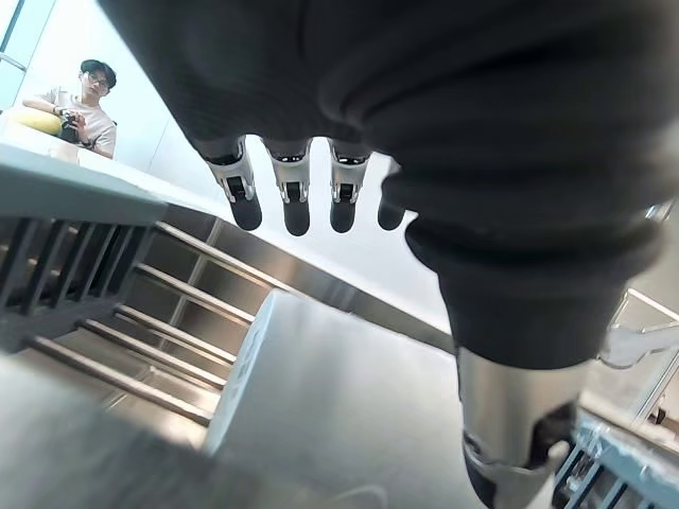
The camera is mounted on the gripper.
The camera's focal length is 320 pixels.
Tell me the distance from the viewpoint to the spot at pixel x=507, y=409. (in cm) It's about 6.9 centimeters away.
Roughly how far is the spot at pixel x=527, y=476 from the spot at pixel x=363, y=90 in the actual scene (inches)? About 3.9 inches.
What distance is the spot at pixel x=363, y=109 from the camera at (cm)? It's about 6.4 centimeters away.
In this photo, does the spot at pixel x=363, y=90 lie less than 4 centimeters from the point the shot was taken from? no
